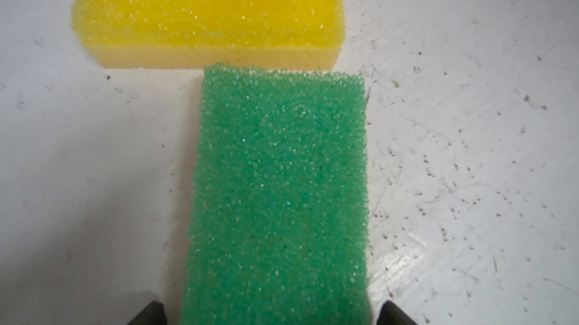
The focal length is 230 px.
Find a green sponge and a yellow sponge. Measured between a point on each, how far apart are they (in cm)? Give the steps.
Green sponge: at (277, 211), depth ≈ 8.6 cm
Yellow sponge: at (206, 18), depth ≈ 9.8 cm
Difference in the image plane ≈ 8.0 cm
Depth difference = 9.8 − 8.6 = 1.2 cm
Total distance = √(difference in the image plane² + depth difference²) = √(8.0² + 1.2²) = 8.1 cm
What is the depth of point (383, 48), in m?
0.12
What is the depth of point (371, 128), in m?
0.12
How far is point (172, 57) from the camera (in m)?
0.10
